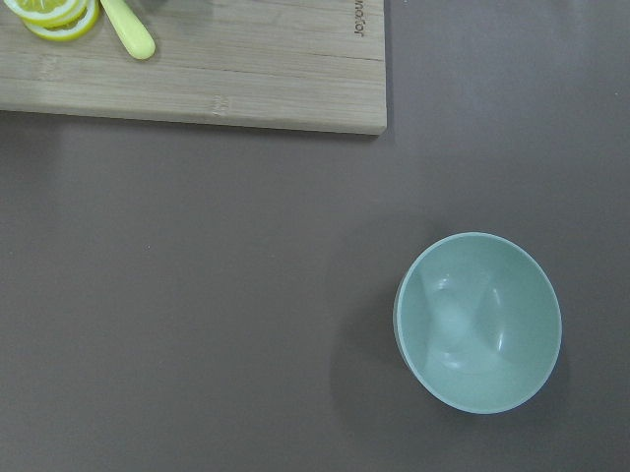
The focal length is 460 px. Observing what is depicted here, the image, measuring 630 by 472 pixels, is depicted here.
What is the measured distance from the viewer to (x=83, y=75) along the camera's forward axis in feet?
1.18

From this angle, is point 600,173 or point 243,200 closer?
point 243,200

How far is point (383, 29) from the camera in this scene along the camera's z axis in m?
0.41

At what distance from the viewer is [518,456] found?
389 mm

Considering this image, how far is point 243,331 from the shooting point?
36.5cm

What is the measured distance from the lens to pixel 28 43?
1.163 feet

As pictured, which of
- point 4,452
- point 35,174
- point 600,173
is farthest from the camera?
point 600,173

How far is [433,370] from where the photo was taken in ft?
1.23

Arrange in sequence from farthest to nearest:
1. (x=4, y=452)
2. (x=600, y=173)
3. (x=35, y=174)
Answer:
(x=600, y=173)
(x=35, y=174)
(x=4, y=452)

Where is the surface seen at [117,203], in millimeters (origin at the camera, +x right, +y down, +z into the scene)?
(-157, -28, 363)

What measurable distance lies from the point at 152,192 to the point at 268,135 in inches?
4.24

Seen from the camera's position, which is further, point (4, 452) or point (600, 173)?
point (600, 173)

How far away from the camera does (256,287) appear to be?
0.37 m

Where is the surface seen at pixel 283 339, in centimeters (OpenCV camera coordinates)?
(-2.5, 8.2, 37.0)

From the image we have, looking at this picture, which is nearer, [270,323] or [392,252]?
[270,323]

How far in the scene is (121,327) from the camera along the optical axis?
350mm

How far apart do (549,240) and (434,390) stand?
7.70 inches

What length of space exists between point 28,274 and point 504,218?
1.314ft

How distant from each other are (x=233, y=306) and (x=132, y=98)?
0.18 meters

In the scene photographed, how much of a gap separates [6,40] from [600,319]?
55.7 centimetres

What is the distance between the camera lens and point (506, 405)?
0.34 m

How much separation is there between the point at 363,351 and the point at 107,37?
1.077 feet

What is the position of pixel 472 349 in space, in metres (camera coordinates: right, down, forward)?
(0.134, 0.094, 0.390)
